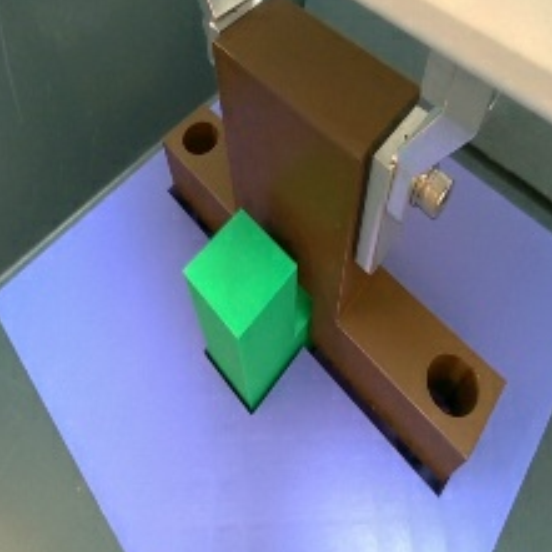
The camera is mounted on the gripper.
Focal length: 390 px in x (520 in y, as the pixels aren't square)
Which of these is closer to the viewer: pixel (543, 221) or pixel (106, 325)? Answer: pixel (106, 325)
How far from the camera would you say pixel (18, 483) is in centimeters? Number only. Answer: 21.6
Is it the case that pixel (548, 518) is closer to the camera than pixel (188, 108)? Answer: yes
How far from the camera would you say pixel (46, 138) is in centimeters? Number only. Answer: 26.2
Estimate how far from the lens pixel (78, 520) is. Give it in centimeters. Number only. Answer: 20.8
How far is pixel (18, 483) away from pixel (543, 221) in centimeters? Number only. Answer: 36.3
